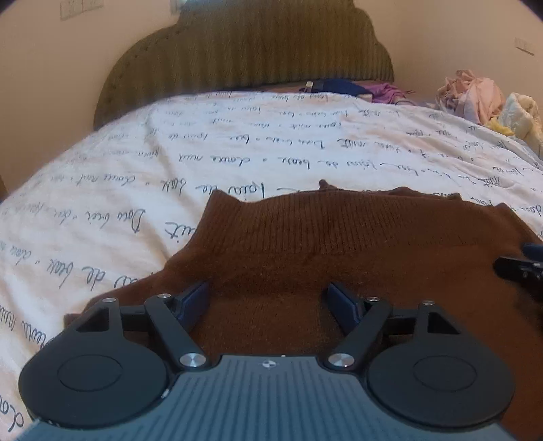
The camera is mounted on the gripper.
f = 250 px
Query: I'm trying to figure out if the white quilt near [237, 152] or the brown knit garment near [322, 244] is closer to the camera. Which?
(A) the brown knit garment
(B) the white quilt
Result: A
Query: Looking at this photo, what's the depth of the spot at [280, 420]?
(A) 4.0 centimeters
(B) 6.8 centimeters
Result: A
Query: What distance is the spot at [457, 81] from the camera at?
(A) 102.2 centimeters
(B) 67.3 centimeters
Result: B
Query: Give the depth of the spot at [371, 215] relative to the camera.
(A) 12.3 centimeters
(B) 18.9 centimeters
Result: B
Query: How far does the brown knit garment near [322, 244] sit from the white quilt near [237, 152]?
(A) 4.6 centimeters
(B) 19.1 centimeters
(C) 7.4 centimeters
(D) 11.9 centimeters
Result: B
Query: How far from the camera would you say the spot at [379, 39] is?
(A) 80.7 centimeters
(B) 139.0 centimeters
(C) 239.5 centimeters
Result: B
